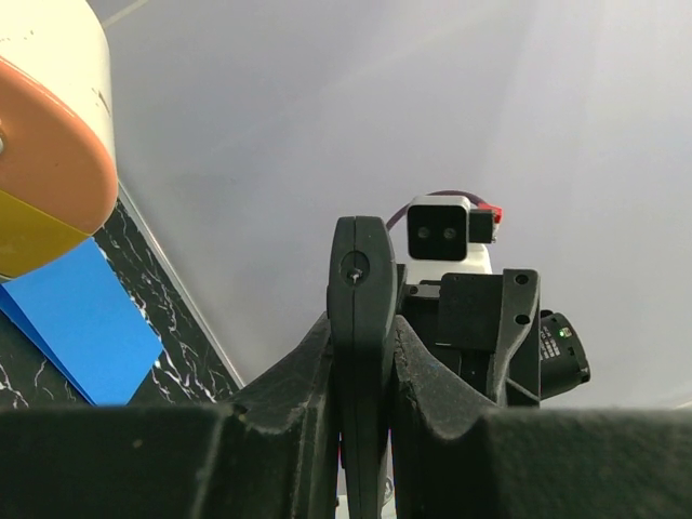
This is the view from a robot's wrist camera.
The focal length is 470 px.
Work out how far pixel x=534, y=374 is from pixel x=678, y=396. Measure in mm.
759 millimeters

What distance is pixel x=92, y=358 from the camera at, in mm?
555 millimeters

camera to pixel x=678, y=396 distance pls
Measure in mm.
804 millimeters

